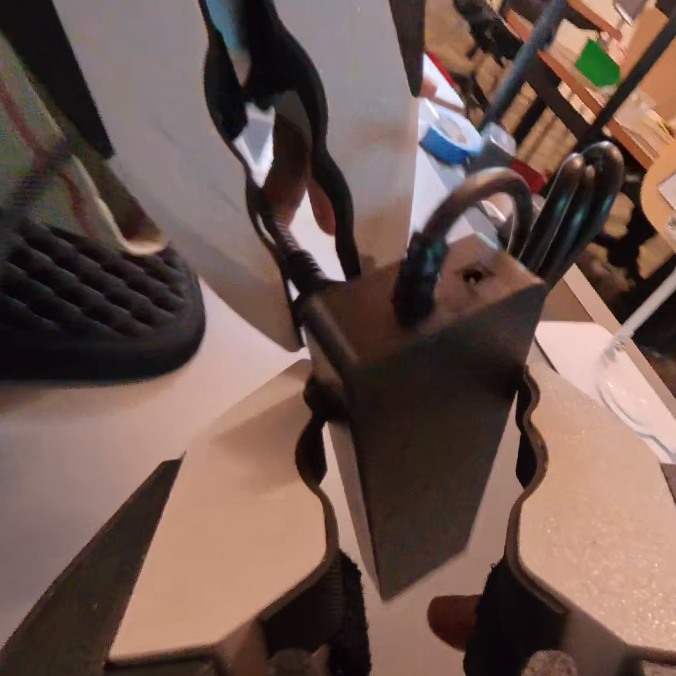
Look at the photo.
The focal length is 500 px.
**Measure how far the black hub seen at (426, 401) and point (471, 565) are from each other.**
About 0.24 metres, straight-line.

**Work out which of point (382, 557) and the black hub seen at (426, 401) is closer to the camera.**
The black hub seen at (426, 401) is closer to the camera.

**I want to know how far point (586, 430) is from the camera.**
Somewhere near 0.09 metres.

**Need the closer of point (471, 565) and point (268, 138) to the camera.**
Pretty sure it's point (471, 565).

**What's the z-distance of point (584, 312) from the camera?**
Close to 0.60 metres.

**Give me the range from the camera to point (362, 658).**
Approximately 0.23 metres.

**Where along the depth axis is point (146, 226), counting from the camera?**
About 0.32 metres.

